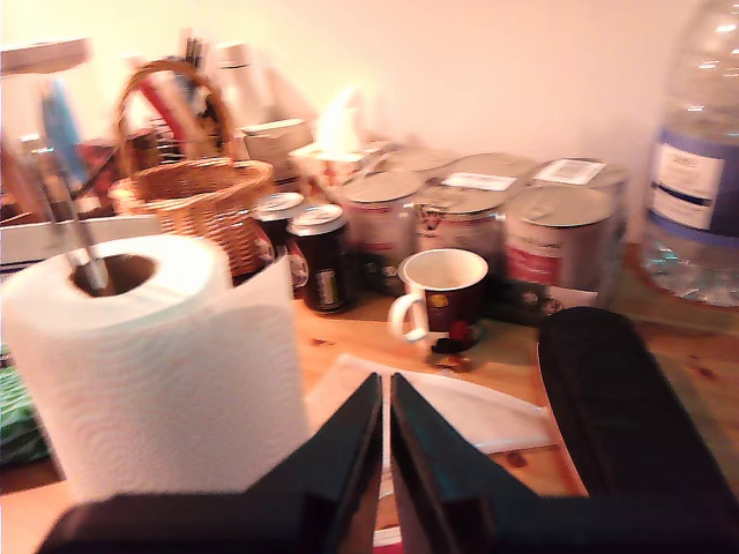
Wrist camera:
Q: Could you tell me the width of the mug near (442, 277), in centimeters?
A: 7.2
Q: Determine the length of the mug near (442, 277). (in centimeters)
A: 10.4
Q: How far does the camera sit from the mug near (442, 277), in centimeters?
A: 54.8
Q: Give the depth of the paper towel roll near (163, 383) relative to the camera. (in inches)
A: 8.4
